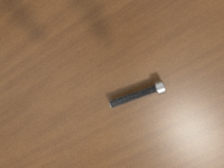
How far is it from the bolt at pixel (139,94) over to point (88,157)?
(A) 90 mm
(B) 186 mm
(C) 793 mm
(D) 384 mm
A

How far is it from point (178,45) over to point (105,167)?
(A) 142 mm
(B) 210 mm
A

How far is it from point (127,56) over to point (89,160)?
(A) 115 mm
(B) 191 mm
A

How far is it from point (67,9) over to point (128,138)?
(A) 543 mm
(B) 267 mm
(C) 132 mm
C

